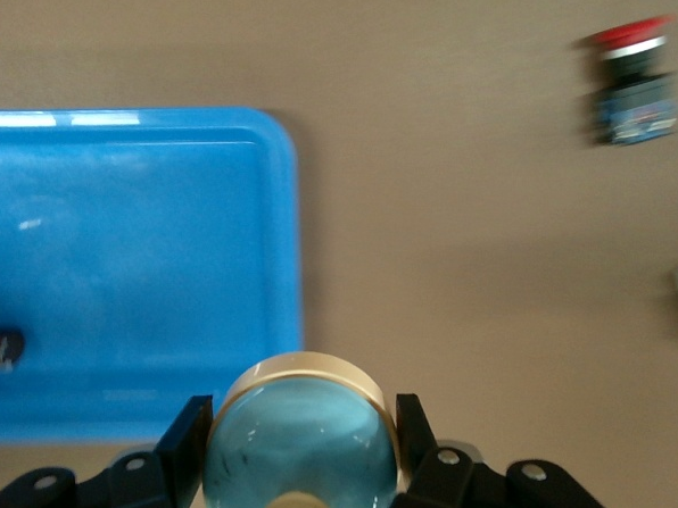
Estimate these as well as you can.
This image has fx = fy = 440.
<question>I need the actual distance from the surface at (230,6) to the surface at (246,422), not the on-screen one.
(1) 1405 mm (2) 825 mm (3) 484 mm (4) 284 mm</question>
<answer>(4) 284 mm</answer>
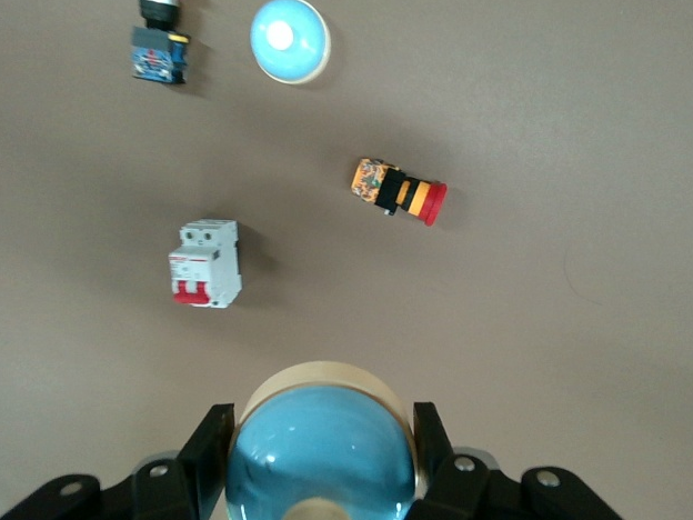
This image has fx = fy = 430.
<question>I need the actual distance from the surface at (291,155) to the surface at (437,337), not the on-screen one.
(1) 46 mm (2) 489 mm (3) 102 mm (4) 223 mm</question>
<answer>(4) 223 mm</answer>
